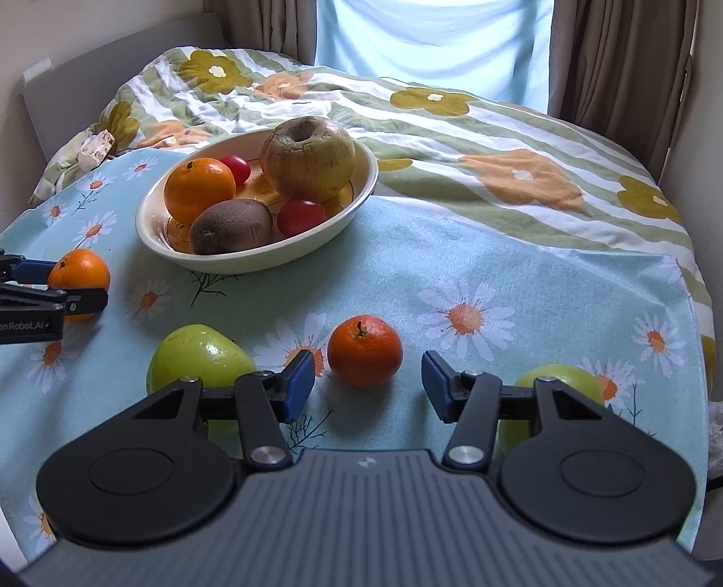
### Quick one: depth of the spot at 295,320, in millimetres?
roughly 195 mm

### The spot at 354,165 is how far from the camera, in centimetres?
roughly 24.7 cm

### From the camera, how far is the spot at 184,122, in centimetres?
roughly 93.0 cm

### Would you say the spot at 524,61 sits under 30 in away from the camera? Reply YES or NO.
NO

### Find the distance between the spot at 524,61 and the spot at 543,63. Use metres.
roughly 0.085 m

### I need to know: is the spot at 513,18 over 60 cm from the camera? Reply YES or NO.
YES

